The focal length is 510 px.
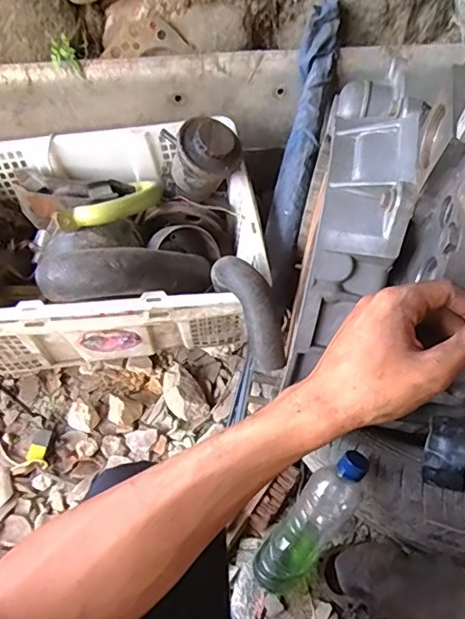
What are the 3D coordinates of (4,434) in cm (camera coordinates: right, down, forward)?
(-37.0, 20.3, 83.7)

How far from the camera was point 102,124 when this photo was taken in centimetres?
87.4

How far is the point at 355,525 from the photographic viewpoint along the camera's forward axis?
69.4 cm

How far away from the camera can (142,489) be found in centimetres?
31.6

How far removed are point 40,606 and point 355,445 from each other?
0.41 meters

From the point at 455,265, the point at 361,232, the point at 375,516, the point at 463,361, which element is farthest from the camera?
the point at 375,516

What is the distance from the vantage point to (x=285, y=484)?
716 mm

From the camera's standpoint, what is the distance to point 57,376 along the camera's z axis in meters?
0.87

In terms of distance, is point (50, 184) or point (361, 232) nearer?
point (361, 232)

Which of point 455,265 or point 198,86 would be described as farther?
point 198,86

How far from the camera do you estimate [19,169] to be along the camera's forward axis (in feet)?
2.85

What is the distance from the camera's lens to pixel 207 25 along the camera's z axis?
0.81 m

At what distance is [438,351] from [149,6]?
752 mm

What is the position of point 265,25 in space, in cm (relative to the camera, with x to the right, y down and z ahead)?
(5.6, -47.7, 84.7)

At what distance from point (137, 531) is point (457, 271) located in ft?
0.92

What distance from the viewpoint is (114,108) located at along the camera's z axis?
85.8 centimetres

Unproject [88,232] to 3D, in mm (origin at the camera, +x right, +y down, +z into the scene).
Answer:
(-200, -107, 713)

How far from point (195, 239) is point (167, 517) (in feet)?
1.78

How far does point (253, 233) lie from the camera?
72.5 centimetres

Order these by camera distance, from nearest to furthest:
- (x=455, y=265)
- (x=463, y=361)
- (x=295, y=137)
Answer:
(x=463, y=361) → (x=455, y=265) → (x=295, y=137)

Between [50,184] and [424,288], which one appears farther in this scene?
[50,184]

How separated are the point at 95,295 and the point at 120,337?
0.10 meters

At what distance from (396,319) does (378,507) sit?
393 mm
